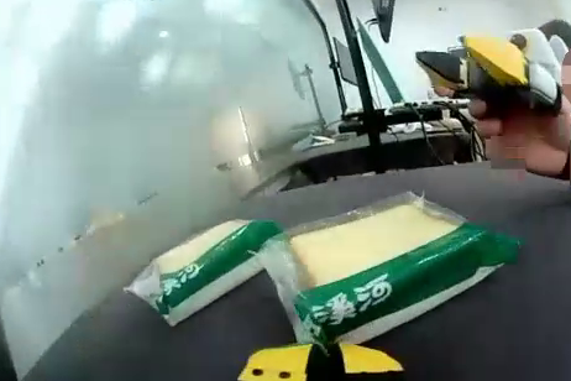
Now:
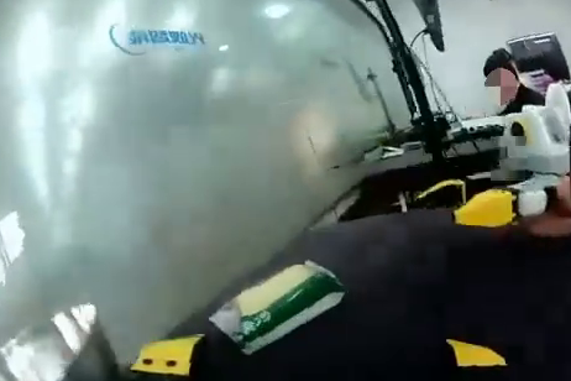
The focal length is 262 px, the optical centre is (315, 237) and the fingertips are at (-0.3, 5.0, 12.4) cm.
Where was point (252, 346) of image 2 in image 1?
[178, 313]
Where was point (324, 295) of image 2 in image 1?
[266, 241]
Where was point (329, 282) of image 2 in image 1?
[271, 226]
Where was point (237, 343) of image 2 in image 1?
[156, 308]
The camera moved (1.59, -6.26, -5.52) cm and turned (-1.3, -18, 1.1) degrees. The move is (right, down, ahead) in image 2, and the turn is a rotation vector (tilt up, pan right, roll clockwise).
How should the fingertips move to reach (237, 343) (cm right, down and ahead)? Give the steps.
Match in image 1: (156, 308)
Lens distortion: large, but it has little effect on this depth
Without the rotation = (156, 308) rotated by (1.3, 18, -1.1) degrees = (255, 295)
Parallax in y = 295 - 343 = -48 px
Pixels from centre = 295 - 237 = 58 px
Depth = (focal length × move down - pixels from centre × move ahead) / parallax = (262 × (-6.26) - 58 × (-5.52)) / (-48) = (-1640.12 - (-320.16)) / (-48) = -1319.96 / (-48) = 27.5 cm
Right of the camera ≈ -9.0 cm
Down from the camera ≈ 12.2 cm
From the fingertips = (right, down, depth) - fingertips = (-9.0, 12.2, 27.5) - (-0.3, 5.0, 12.4) = (-8.7, 7.2, 15.1) cm
Between the fingers? no
